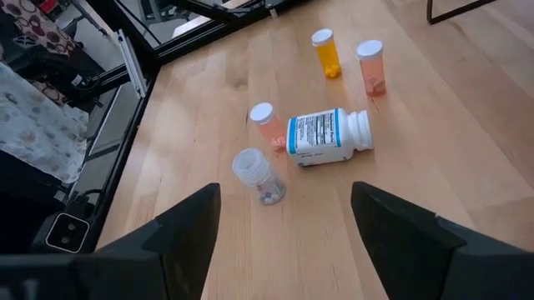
### Where the small orange bottle at x=323, y=42 currently is, that's where the pink bottle at x=271, y=127 should go; what's the move in the camera's left/right, up/down and forward/back directions? No need to be exact.
Right: 63 mm, up: 105 mm, forward: 30 mm

### I'm curious, is the white bottle at x=327, y=132 narrower than 110 mm?
Yes

### Relative to the white bottle at x=327, y=132, is the small orange bottle at x=323, y=42 up or down in the image?
Up

